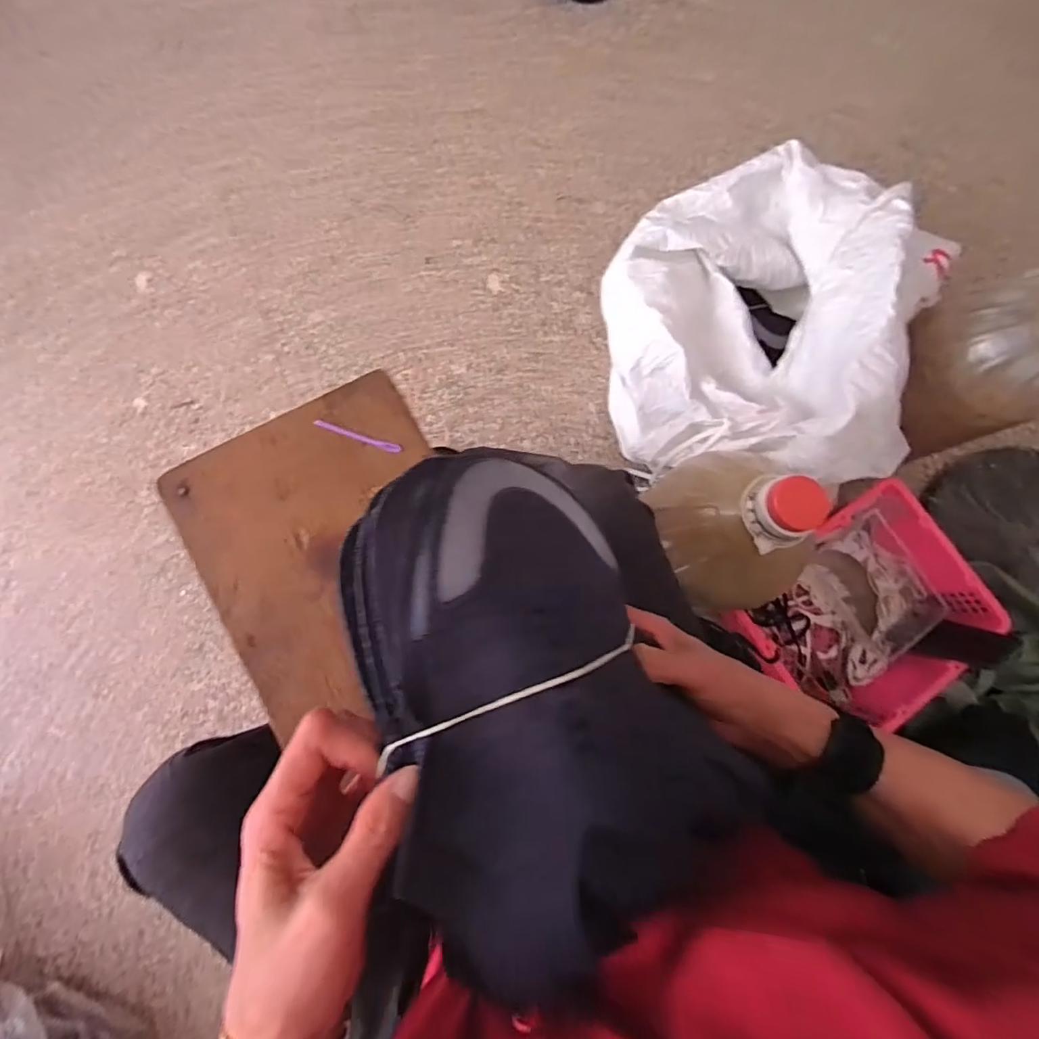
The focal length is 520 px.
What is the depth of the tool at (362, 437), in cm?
48.8
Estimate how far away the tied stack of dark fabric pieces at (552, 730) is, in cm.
28.6
